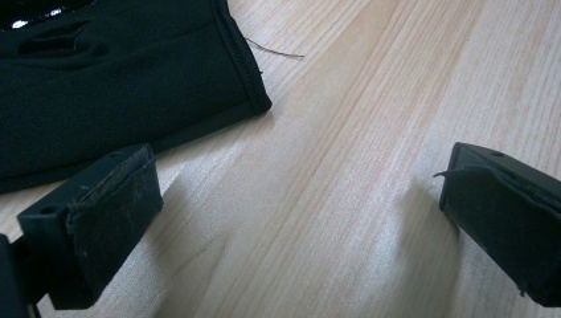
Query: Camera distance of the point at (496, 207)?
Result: Roughly 0.067 meters
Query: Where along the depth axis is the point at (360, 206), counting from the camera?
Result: Roughly 0.096 meters
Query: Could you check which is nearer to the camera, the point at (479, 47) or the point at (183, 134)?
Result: The point at (183, 134)
